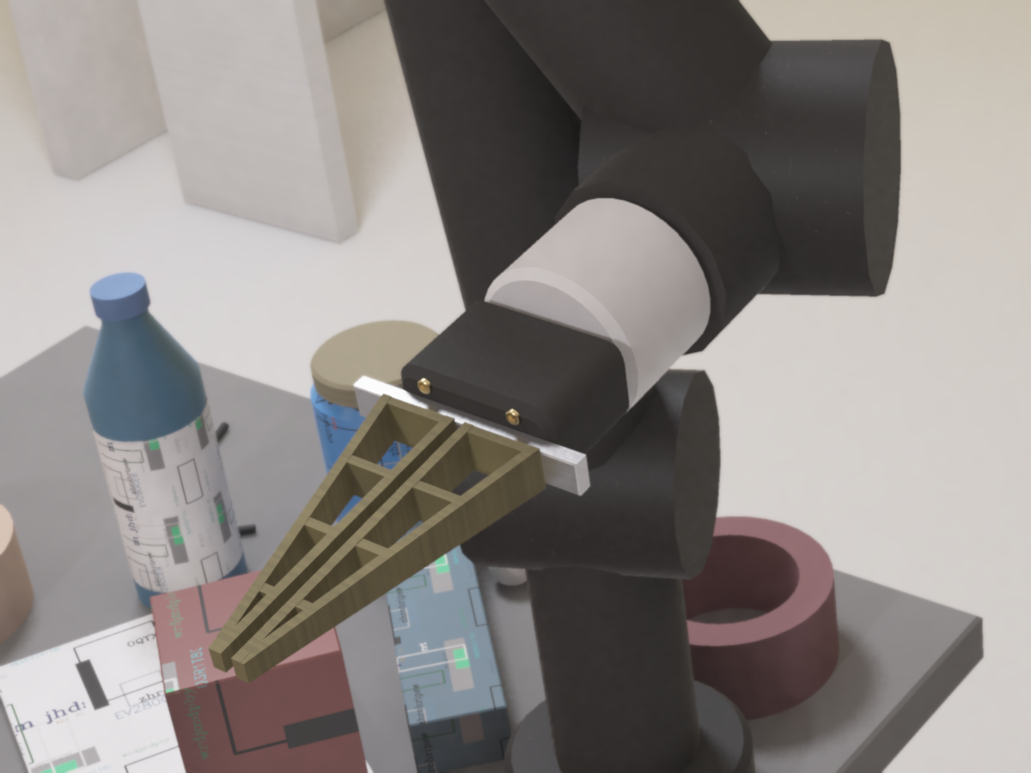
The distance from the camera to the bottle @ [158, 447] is 1181mm.
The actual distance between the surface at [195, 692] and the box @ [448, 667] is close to 272mm.
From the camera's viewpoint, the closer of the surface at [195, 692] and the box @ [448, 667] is the surface at [195, 692].
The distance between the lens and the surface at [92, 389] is 1179mm.
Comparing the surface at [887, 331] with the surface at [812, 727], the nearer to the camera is the surface at [812, 727].
